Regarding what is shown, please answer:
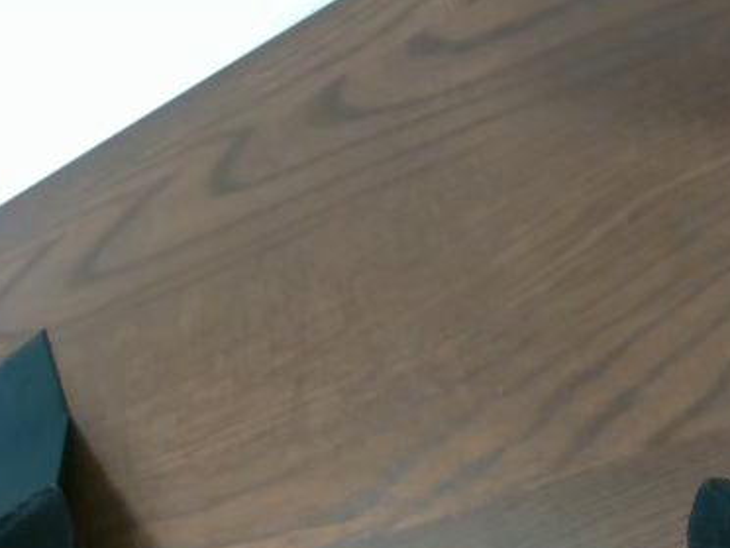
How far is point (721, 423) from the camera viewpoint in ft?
0.951

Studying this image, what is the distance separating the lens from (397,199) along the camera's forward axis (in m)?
0.394

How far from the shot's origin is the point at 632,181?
13.30 inches

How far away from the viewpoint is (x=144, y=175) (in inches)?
19.38

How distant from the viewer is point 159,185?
482 millimetres

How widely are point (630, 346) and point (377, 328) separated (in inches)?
5.47

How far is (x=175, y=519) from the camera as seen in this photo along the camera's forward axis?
1.301 feet

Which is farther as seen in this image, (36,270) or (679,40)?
(36,270)

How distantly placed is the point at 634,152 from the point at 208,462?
0.311 m

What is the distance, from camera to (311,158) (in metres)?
0.431

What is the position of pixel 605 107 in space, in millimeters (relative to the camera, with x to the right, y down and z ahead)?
(134, -93, 355)

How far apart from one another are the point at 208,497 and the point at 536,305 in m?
0.231

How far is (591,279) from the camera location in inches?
13.08

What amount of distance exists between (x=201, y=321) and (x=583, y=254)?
24.9cm

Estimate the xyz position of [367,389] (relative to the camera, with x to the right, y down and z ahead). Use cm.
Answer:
(0.2, 6.7, 36.8)

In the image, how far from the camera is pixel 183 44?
0.471 meters

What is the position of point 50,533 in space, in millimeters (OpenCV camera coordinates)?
(-44, 36, 88)

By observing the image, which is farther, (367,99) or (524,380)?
(367,99)

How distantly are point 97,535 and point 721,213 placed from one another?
0.424 meters

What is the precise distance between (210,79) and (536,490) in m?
0.371

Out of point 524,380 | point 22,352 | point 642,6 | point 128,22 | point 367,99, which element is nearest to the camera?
point 524,380

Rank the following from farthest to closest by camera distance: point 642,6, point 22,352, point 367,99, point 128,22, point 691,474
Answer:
point 22,352 → point 128,22 → point 367,99 → point 642,6 → point 691,474

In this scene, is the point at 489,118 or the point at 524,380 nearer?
the point at 524,380
